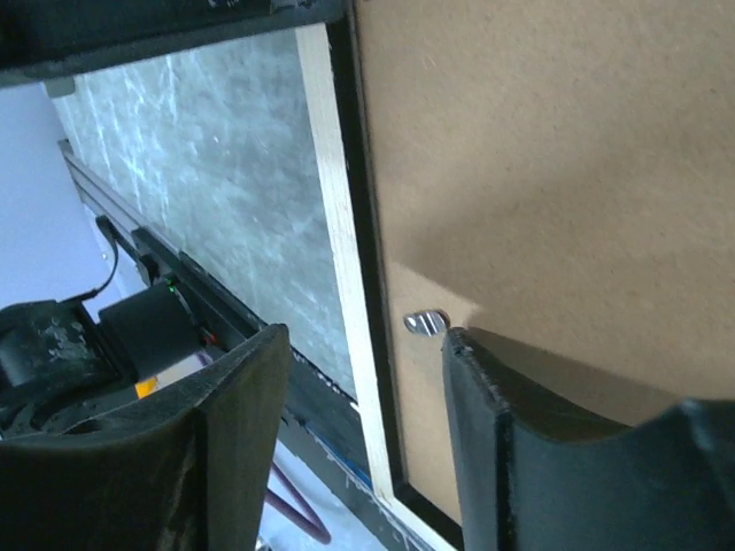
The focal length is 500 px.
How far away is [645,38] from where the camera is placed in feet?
0.280

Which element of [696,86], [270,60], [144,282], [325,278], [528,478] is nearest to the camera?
[528,478]

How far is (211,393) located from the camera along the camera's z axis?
0.091 meters

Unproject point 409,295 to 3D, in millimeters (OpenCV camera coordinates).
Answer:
(15, 7, 172)

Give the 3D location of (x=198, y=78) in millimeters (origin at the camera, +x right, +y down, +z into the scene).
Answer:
(-81, -95, 241)

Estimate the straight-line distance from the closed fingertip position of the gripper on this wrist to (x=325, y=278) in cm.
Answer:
8.6

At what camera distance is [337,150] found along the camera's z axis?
15.4cm

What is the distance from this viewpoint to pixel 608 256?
0.362 feet

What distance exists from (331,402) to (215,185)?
0.140m

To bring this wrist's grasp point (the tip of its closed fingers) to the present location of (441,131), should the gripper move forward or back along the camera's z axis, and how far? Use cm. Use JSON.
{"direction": "back", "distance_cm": 2.0}

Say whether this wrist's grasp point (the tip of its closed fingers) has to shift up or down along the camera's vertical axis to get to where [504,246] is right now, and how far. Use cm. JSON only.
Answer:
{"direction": "up", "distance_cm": 2.6}

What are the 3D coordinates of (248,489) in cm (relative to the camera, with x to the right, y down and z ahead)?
(-2.5, 4.5, 10.6)

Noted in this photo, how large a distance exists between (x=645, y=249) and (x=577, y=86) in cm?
3.7

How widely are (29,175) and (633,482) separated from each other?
64.8 centimetres

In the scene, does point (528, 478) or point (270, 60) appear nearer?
point (528, 478)

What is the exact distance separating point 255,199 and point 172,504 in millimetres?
196

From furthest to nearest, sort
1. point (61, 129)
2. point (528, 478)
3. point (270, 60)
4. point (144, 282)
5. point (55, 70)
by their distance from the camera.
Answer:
1. point (61, 129)
2. point (144, 282)
3. point (270, 60)
4. point (55, 70)
5. point (528, 478)

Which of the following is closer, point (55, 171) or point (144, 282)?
point (144, 282)

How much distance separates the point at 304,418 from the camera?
0.334 m

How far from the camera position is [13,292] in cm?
58.8

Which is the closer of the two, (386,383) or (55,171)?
(386,383)

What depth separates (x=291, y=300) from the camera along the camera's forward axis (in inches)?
10.72

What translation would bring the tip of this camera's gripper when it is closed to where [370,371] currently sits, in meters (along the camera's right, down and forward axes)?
(0.001, 0.021, 0.053)

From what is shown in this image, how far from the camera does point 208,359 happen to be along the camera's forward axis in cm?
40.1

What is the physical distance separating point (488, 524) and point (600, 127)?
79mm

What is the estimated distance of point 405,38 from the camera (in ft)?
0.408

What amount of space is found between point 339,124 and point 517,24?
61 mm
